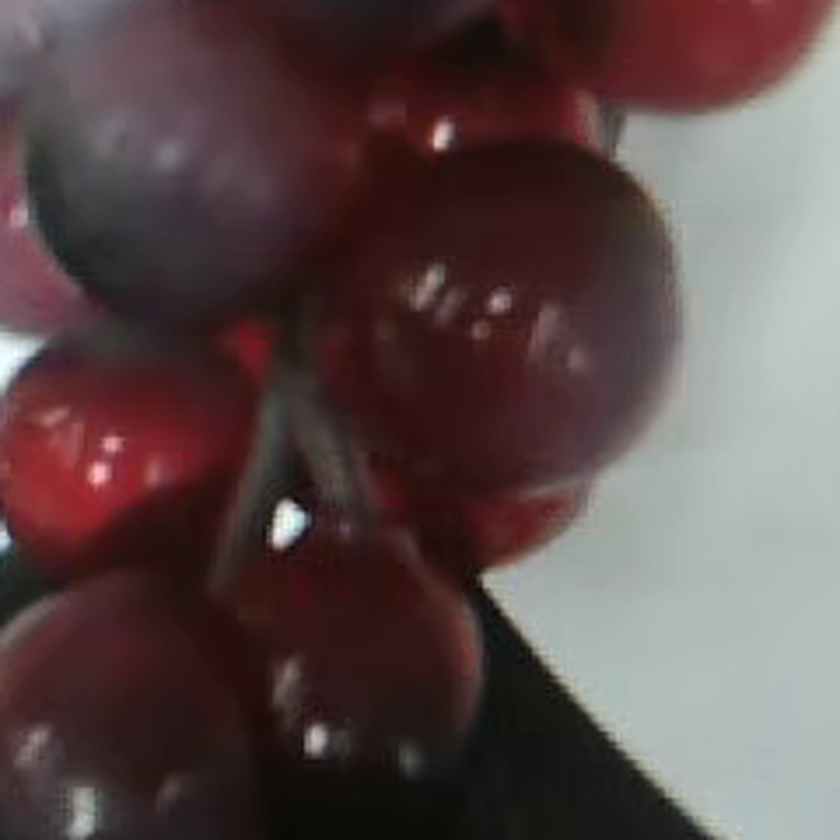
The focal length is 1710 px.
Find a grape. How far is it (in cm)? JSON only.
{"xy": [194, 152], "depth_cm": 9.6}
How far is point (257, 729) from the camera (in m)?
0.091
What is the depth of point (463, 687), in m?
0.094
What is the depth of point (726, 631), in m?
0.227
